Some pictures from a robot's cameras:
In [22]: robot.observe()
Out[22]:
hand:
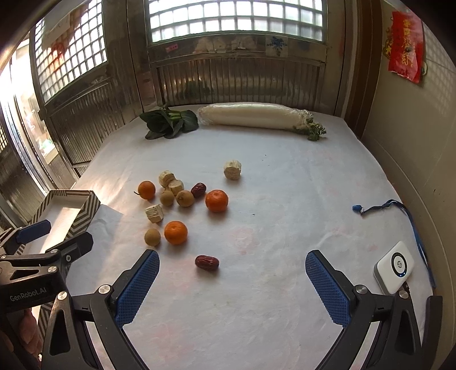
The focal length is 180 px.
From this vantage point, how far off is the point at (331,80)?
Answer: That's 454 mm.
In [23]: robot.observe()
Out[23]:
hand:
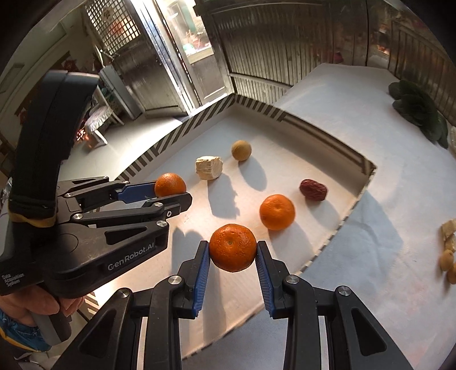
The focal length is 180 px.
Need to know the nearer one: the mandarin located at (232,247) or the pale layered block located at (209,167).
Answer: Should be the mandarin.
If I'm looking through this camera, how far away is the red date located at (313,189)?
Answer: About 151 mm from the camera.
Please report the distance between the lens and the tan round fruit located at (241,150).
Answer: Close to 191 mm.
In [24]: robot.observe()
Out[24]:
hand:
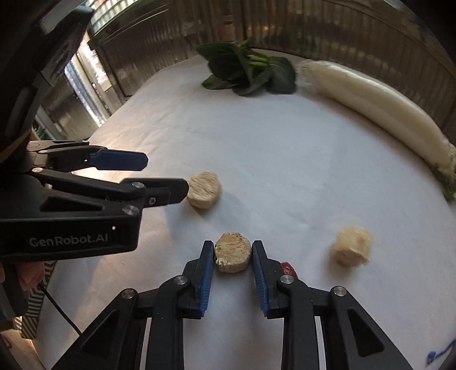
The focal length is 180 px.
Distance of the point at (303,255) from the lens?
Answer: Roughly 120 mm from the viewpoint.
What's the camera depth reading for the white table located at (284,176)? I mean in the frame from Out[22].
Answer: Depth: 310 mm.
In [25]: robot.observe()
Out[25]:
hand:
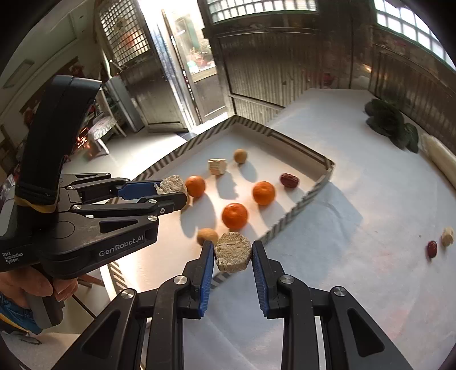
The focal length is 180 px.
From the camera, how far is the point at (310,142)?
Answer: Somewhere near 293 mm.
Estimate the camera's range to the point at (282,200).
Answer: Depth: 235 mm.
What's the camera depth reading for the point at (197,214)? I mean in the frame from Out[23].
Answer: It's about 187 mm away.
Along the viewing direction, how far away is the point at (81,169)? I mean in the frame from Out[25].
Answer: 2212 mm or so.
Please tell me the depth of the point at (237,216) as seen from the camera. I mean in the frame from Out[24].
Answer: About 141 mm from the camera.
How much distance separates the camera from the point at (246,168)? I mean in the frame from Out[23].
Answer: Its depth is about 199 mm.
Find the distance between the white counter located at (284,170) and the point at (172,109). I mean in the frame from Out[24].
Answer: My estimate is 193 mm.
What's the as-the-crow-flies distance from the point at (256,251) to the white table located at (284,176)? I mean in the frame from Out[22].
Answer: Around 158 mm, point to point.
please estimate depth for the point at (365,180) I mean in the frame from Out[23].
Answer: Roughly 141 mm from the viewpoint.
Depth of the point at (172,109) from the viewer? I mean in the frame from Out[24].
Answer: Around 232 mm.
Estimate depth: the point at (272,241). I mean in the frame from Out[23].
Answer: 154 mm, roughly.
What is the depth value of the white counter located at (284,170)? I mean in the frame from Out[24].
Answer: The white counter located at (284,170) sits about 155 mm away.
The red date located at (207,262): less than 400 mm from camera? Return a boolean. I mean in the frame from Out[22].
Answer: True
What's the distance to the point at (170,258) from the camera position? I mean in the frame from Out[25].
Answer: I'd say 218 mm.
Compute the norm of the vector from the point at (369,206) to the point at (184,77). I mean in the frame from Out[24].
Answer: Somewhere around 391 mm.
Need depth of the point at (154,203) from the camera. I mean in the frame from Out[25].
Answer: Roughly 128 mm.
